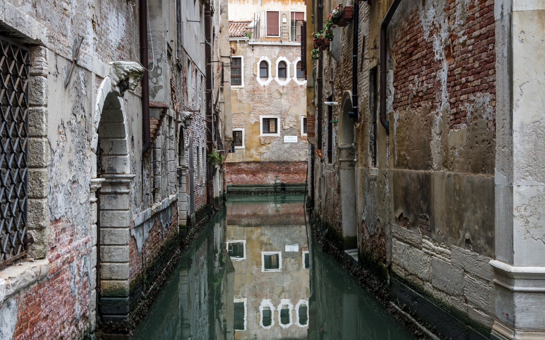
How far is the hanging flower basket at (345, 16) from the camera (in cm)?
935.9
